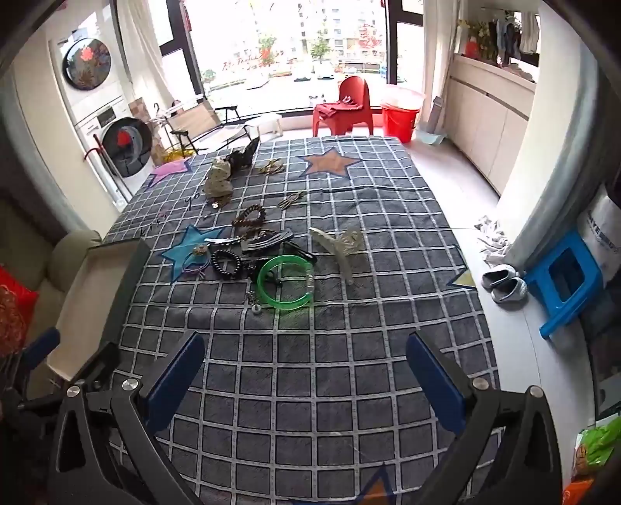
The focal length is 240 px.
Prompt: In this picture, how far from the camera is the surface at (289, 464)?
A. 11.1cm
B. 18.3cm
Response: B.

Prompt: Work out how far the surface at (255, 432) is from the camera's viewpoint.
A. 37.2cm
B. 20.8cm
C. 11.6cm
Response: B.

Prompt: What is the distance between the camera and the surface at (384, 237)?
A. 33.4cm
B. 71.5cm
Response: A.

